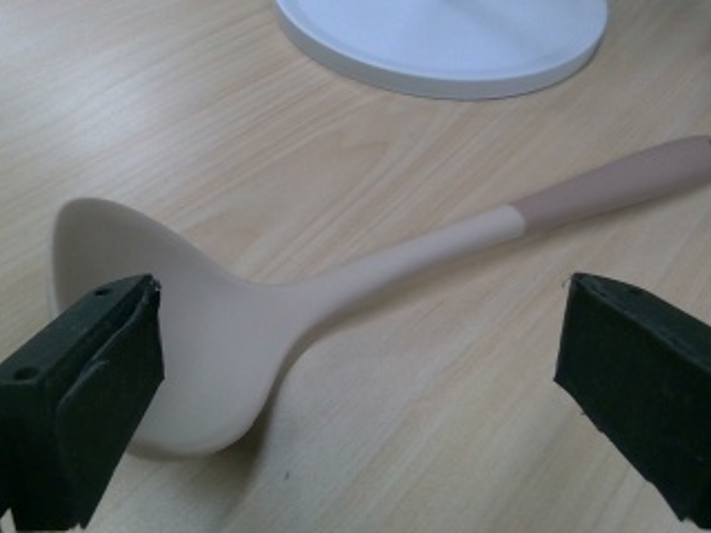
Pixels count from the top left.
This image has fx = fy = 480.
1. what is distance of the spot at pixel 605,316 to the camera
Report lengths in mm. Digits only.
87
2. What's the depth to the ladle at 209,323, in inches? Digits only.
6.5
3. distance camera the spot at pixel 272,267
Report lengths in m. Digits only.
0.188
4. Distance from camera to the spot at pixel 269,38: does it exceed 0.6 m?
No.
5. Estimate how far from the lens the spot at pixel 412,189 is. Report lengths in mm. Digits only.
218
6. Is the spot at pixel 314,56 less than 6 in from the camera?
No.
